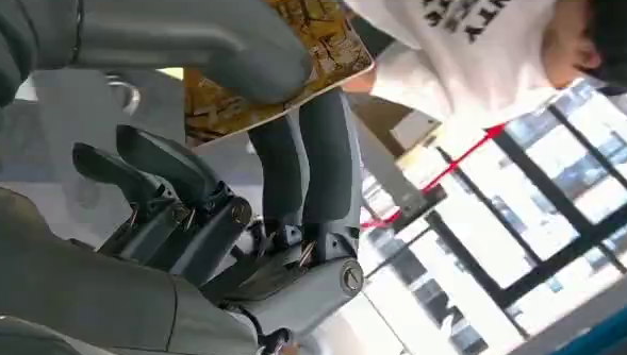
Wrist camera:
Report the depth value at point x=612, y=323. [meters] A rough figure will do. That's 2.9 m.
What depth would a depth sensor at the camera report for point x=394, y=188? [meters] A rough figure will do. Depth: 2.9 m.
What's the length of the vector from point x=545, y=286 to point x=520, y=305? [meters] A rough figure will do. Close to 0.2 m.
